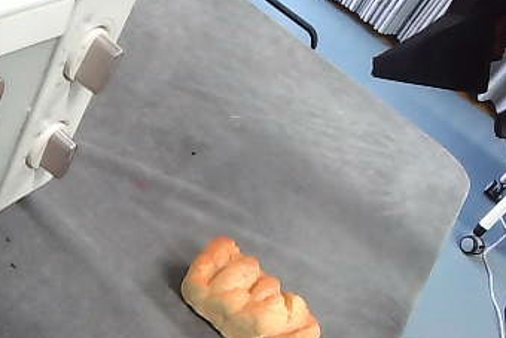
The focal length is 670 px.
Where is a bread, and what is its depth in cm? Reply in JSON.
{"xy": [268, 322], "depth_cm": 47.6}
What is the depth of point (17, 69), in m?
0.35
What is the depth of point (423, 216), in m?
0.75
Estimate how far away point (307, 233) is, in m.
0.64
